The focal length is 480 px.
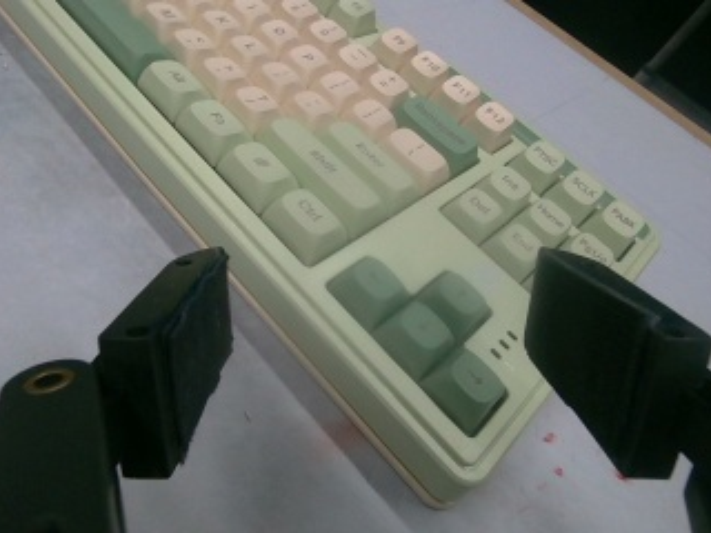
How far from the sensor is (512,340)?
0.491ft

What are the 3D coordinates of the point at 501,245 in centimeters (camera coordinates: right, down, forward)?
(5.0, -0.7, 16.7)

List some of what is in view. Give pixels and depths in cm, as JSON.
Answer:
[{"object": "keyboard", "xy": [358, 240], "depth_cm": 15.4}]

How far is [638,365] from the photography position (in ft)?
0.238

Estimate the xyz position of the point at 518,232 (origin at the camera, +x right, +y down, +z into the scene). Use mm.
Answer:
(57, -12, 171)

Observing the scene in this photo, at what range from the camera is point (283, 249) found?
14.4 cm

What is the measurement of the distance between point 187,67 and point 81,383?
14.4 centimetres

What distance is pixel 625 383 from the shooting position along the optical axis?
0.075m

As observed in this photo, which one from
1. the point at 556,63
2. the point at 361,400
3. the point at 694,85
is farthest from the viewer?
the point at 694,85

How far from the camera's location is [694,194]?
12.35 inches

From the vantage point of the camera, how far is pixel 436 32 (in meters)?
0.335

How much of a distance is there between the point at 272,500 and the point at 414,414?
0.043 metres

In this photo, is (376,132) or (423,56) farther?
(423,56)

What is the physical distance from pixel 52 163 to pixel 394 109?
12.7 centimetres

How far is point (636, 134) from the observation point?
0.341 meters

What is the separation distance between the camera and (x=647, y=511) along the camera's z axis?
15.9cm

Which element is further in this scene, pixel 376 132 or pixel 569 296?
pixel 376 132

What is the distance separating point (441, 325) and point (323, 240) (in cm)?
4.2
